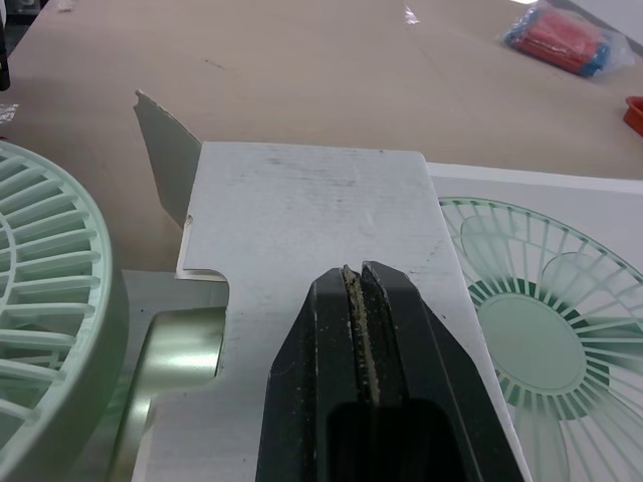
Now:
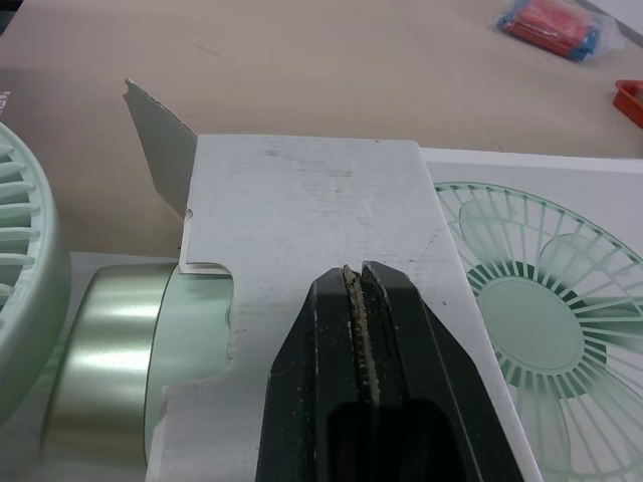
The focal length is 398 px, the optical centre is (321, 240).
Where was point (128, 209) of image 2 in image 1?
[131, 222]
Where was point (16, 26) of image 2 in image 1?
[31, 40]
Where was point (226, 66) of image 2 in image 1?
[234, 80]
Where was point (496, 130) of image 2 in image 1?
[504, 146]
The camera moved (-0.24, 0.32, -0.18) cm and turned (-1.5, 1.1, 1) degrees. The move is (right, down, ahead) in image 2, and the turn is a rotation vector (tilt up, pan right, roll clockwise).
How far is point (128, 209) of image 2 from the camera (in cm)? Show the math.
Same point in image 1: (131, 222)
Lens distortion: small
Without the rotation = (131, 222) rotated by (1.5, -1.1, -1) degrees = (121, 215)
Disparity in x = 121 - 128 = -7 px, too small to triangulate
Depth ≈ 20.8 cm
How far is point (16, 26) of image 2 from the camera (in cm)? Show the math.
Same point in image 1: (31, 40)
Lens distortion: small
Without the rotation = (31, 40) rotated by (1.5, -1.1, -1) degrees = (11, 29)
Disparity in x = 11 - 16 = -5 px, too small to triangulate
Depth ≈ 31.4 cm
